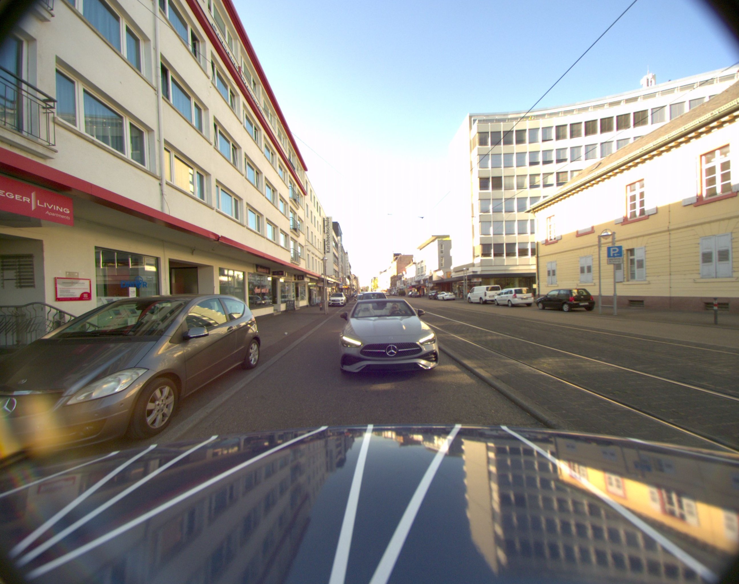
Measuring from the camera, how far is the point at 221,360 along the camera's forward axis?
164 inches

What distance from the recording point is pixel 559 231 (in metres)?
21.8

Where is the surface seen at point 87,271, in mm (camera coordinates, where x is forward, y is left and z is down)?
(6096, 6646, -553)

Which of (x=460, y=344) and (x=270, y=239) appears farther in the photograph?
(x=270, y=239)

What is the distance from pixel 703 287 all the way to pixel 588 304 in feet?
14.5

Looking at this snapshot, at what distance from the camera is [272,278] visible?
731 inches

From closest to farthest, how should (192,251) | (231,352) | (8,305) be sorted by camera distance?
1. (231,352)
2. (8,305)
3. (192,251)

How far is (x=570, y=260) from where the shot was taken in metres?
20.8

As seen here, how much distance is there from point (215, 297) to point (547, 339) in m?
12.6

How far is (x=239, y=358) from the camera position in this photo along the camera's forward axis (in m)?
4.87

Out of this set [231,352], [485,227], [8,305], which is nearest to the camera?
[231,352]

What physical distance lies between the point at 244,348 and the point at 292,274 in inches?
739

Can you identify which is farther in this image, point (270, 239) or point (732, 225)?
point (270, 239)

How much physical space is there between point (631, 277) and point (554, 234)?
7598 mm

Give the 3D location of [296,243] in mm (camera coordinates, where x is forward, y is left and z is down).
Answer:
(25978, 7505, -5164)

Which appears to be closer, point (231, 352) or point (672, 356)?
point (231, 352)

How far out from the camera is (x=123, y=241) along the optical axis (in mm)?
7035

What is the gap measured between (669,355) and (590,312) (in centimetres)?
1238

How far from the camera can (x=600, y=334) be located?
8.55 m

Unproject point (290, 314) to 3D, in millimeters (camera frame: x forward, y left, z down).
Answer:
(20783, 6415, 1534)

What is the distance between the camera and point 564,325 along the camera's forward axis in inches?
440

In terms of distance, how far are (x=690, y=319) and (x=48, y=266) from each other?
21869mm

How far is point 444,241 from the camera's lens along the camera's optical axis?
188 ft
